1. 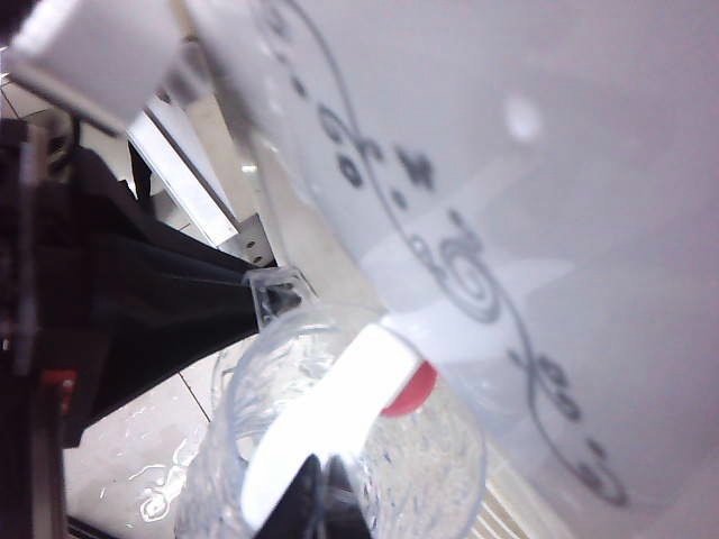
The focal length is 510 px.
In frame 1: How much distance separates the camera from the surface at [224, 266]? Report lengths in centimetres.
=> Close to 17.5cm.
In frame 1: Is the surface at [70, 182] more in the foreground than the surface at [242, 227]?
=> Yes.
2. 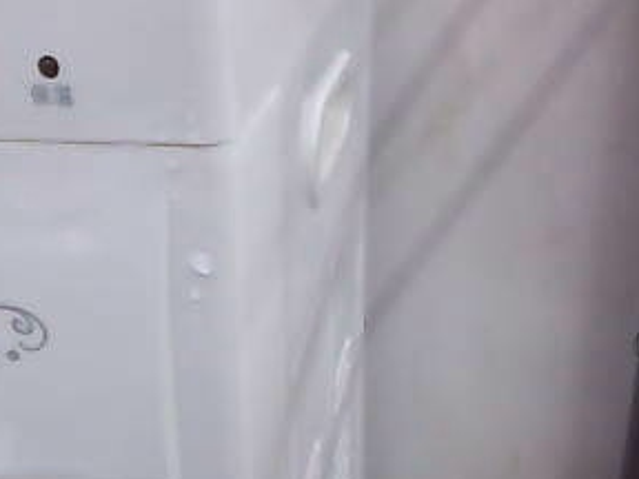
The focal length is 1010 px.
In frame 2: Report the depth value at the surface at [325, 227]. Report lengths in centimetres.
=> That's 39.8cm.
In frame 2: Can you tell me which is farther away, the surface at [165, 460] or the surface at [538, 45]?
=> the surface at [538, 45]
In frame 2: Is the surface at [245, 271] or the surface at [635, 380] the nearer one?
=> It's the surface at [245, 271].
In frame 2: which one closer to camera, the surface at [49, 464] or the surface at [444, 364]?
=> The nearer one is the surface at [49, 464].
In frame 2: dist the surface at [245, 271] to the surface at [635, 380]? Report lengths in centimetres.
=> About 36.9cm.
